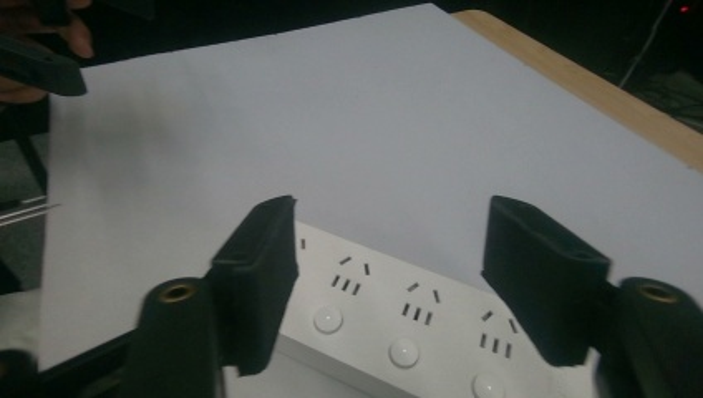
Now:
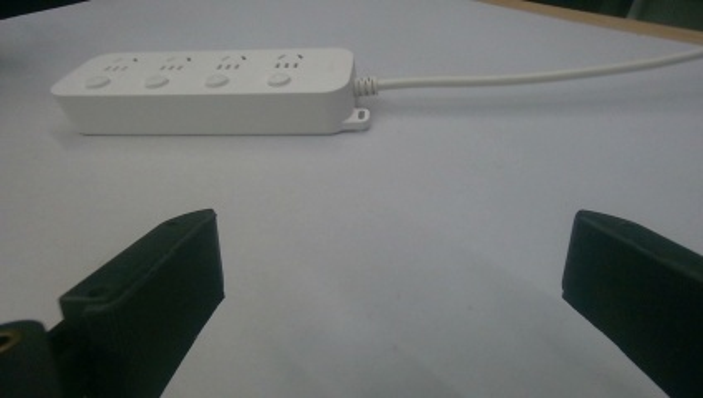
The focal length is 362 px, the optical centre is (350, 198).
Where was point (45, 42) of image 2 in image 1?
[203, 106]
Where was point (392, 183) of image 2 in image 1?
out of view
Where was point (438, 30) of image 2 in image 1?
[675, 247]
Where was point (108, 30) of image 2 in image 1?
[266, 103]
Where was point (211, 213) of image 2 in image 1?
on the gripper
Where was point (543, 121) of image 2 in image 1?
out of view
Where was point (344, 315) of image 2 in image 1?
out of view
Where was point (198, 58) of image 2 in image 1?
[378, 275]
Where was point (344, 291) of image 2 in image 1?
out of view
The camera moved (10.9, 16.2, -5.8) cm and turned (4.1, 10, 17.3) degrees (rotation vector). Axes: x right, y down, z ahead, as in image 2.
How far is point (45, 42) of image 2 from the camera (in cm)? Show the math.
In image 1: (203, 106)
Lens distortion: small
Corrected for the turn = (203, 106) rotated by (-4.1, -10, -17.3) degrees = (107, 187)
Disparity in y = 187 - 42 = 145 px
Pixels from centre = 187 - 198 = -11 px
Depth = (focal length * move down - pixels from centre * move ahead) / disparity = (362 * 16.2 - (-11) * (-5.8)) / 145 = (5864.4 - 63.8) / 145 = 5800.6 / 145 = 40.0 cm
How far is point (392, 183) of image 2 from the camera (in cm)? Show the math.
In image 1: out of view, so can't triangulate
Estimated depth ~ 20.6 cm
